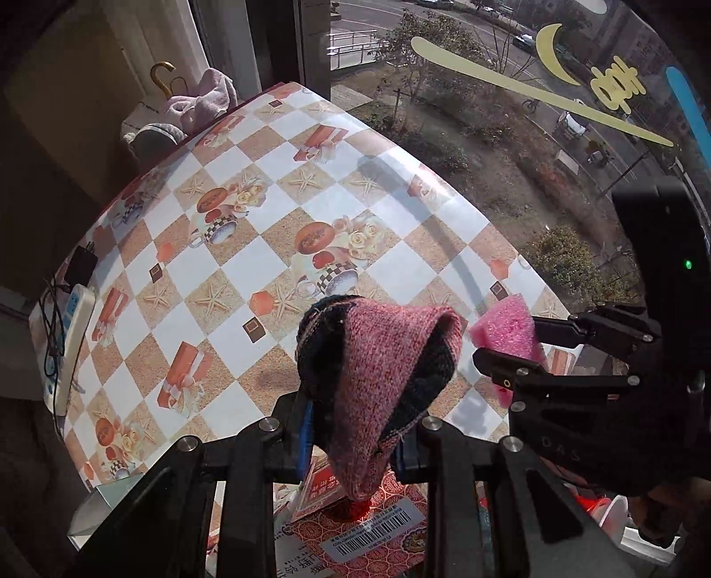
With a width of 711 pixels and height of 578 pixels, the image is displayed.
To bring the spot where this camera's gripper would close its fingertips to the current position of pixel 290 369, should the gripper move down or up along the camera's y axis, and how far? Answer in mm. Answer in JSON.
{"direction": "down", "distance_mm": 37}

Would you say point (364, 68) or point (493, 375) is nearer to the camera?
point (493, 375)

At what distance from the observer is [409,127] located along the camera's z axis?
1.370 meters

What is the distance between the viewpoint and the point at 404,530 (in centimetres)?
11.6

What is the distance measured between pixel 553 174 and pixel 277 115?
1865mm

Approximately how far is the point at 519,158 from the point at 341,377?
192.9cm

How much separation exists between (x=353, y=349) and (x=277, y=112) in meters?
0.498

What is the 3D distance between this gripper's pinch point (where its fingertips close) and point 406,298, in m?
0.199

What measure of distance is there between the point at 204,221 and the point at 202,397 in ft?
0.771

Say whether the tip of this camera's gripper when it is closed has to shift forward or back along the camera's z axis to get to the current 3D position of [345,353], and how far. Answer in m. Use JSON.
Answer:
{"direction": "back", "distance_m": 0.051}

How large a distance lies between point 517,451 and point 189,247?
39.2cm

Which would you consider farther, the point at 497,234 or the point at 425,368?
the point at 497,234

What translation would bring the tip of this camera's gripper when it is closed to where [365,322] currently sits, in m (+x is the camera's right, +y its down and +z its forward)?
(0.005, -0.029, -0.050)

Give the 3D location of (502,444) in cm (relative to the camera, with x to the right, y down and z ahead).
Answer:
(4.7, 4.3, 6.5)

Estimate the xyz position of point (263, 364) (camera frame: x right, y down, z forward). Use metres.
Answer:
(-0.094, 0.068, 0.287)

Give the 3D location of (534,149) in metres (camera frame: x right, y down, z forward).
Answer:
(1.322, -1.095, 1.383)

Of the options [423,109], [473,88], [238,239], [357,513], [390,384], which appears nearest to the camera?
[390,384]

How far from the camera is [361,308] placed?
85 millimetres

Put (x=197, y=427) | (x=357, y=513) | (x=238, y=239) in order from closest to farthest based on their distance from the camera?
(x=357, y=513)
(x=197, y=427)
(x=238, y=239)

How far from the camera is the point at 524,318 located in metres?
0.155

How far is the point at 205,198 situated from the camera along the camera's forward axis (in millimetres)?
346

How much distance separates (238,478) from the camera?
0.054 m

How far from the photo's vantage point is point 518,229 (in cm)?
118.2

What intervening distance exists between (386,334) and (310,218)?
29.3 cm

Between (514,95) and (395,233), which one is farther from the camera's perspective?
(514,95)

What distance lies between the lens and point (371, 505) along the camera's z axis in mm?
123

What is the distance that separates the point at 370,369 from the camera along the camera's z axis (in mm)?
73
